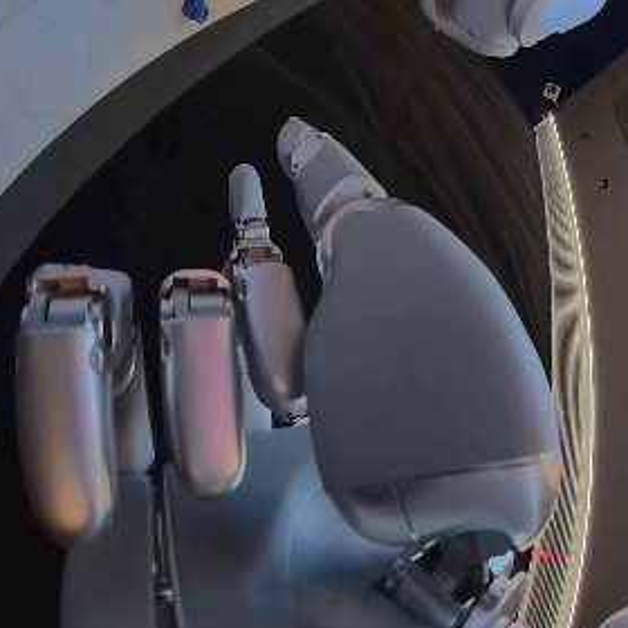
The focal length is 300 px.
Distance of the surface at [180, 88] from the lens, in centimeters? 32.5 cm
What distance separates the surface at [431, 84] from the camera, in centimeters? 113.9 cm
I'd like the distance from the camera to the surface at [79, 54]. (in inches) 5.7 in
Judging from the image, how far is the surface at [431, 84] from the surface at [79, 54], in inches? 55.1 in
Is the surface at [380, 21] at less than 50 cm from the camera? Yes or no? no
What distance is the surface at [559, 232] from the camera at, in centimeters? 151.8 cm
